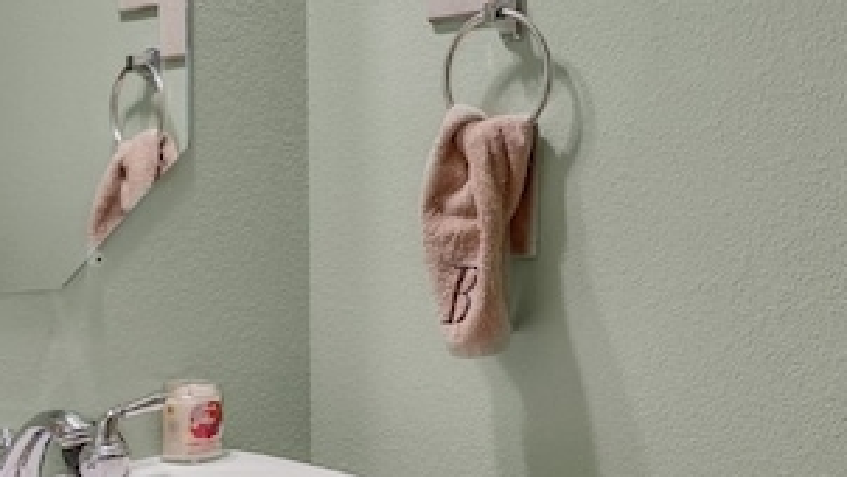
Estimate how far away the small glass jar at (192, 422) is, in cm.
132.6
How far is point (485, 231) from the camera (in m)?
1.241
